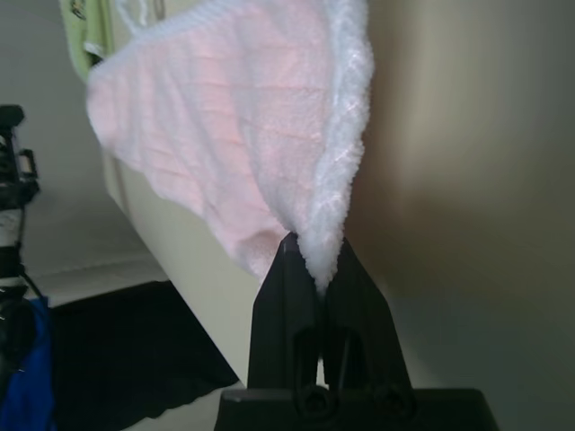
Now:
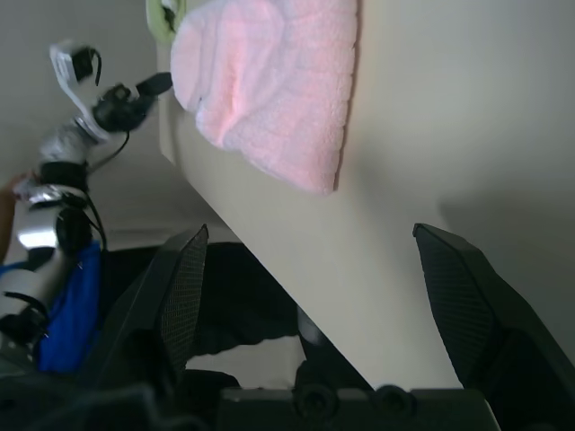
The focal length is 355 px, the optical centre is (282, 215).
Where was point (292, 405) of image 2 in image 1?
on the gripper
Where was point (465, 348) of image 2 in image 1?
on the gripper
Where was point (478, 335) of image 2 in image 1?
on the gripper
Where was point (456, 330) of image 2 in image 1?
on the gripper
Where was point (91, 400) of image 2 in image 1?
on the gripper
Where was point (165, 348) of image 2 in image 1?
on the gripper
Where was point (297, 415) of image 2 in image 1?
on the gripper
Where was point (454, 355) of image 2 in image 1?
on the gripper
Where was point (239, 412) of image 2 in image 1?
on the gripper
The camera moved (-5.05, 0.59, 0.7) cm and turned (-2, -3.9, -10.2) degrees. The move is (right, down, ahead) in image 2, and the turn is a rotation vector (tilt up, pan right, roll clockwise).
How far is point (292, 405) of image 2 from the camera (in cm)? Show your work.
Same point in image 1: it moves with the camera, so can't triangulate
Depth by eye ≈ 6.3 cm
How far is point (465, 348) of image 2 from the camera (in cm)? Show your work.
Same point in image 1: it moves with the camera, so can't triangulate
Depth by eye ≈ 9.0 cm
